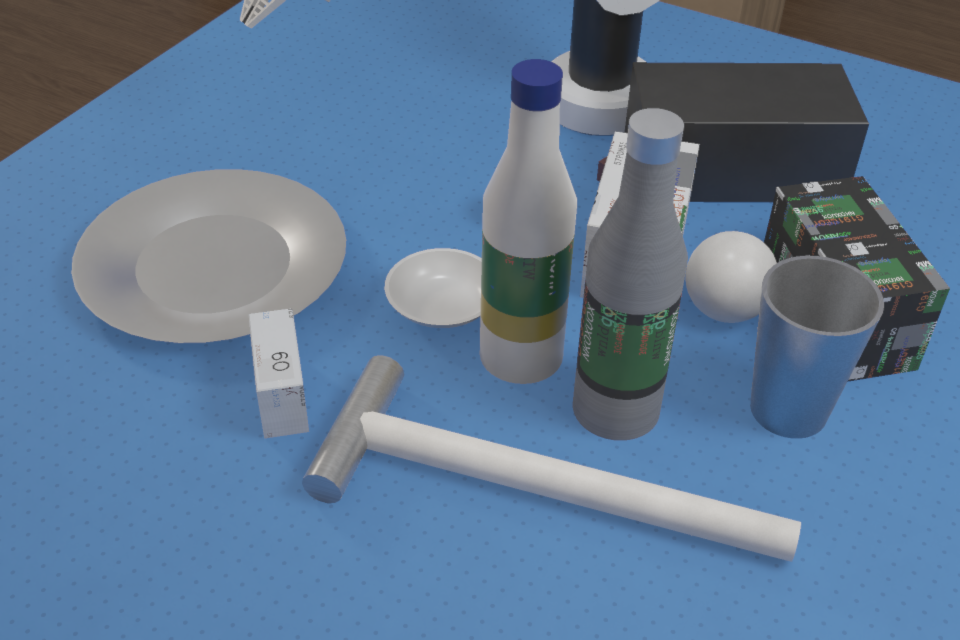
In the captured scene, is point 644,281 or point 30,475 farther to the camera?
point 30,475

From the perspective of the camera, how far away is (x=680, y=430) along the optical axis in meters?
0.782

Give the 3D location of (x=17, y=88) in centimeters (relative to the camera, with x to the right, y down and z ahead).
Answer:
(-112.0, -56.1, 281.1)

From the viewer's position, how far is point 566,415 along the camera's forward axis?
0.791m

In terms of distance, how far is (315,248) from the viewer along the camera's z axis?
89.8 cm

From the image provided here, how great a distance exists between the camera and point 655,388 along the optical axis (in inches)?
29.53

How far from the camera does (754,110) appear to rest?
0.925m

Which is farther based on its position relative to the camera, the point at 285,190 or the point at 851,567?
the point at 285,190

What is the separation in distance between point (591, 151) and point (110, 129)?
42.7 cm

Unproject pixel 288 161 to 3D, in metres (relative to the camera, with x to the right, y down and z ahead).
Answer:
(-0.165, -0.137, 1.000)

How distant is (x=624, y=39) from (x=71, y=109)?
208.3cm

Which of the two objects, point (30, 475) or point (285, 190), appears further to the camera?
point (285, 190)

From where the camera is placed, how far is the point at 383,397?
0.772m

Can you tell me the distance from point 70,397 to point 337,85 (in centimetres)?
42.7

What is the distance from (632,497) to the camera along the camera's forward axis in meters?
0.711

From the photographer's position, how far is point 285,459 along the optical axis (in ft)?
2.489

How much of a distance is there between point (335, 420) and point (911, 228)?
19.84 inches
